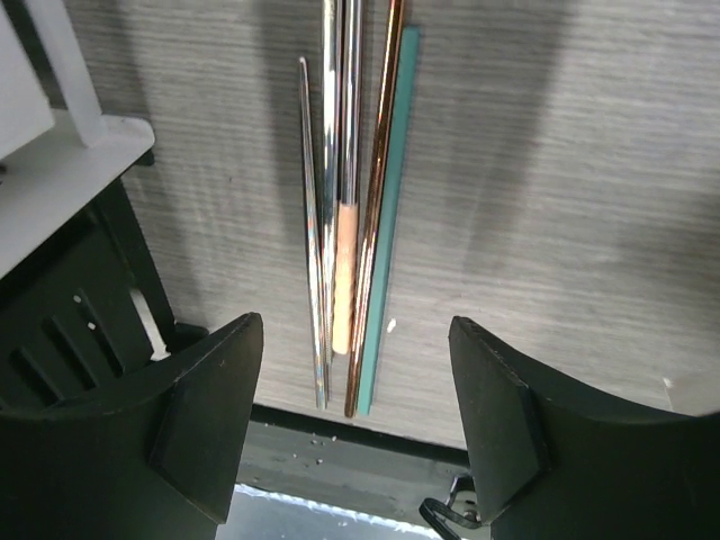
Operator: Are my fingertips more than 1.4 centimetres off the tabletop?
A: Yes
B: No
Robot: A
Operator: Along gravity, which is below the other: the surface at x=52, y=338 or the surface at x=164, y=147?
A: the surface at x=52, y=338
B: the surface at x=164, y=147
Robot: B
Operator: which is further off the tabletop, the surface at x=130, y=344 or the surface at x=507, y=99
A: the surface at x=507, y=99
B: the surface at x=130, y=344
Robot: B
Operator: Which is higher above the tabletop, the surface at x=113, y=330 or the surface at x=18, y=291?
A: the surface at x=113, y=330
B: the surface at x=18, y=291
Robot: B
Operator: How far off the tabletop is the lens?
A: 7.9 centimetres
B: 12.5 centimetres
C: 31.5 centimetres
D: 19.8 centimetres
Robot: B
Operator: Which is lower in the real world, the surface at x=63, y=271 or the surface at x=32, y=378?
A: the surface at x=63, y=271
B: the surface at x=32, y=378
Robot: A
